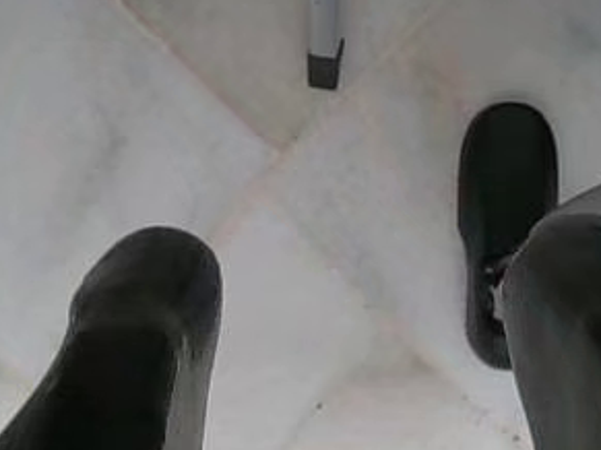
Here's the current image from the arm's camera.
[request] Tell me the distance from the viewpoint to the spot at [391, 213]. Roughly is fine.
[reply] approximately 61 centimeters
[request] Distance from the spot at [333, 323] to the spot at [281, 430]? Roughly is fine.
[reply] approximately 9 centimeters
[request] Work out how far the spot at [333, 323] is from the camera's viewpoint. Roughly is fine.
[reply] approximately 62 centimeters
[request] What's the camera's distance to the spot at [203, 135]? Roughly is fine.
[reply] approximately 61 centimeters
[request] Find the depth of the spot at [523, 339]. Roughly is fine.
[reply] approximately 10 centimeters
